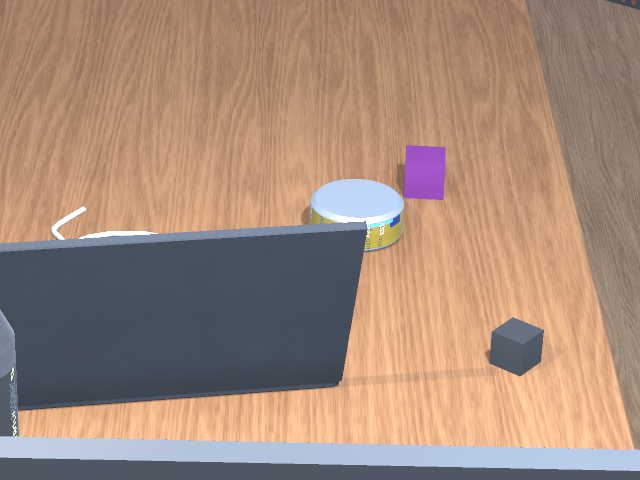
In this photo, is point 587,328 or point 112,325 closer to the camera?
point 112,325

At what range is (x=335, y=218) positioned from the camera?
1.929 m

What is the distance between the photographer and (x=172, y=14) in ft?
7.919

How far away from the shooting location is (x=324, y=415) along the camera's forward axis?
1706mm

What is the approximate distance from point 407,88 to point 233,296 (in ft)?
2.216

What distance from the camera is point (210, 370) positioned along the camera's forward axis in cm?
169.9

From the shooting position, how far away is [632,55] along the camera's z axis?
3.964 metres

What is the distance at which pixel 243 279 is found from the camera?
1.620 meters

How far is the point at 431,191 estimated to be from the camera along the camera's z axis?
2.034 meters

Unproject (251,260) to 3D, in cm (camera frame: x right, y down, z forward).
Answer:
(-5.1, 1.5, 160.4)

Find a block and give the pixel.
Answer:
[516, 346]

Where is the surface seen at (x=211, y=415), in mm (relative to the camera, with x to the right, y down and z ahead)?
(-85, 138, 1701)

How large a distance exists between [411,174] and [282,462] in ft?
2.997

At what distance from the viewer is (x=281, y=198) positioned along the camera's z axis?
2.030 meters

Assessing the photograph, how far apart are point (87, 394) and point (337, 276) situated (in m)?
0.226

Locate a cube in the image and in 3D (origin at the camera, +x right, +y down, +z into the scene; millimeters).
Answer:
(424, 172), at (98, -63, 2025)

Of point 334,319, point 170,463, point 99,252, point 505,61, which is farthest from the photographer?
point 505,61

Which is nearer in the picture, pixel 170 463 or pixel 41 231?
pixel 170 463

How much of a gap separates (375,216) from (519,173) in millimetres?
222
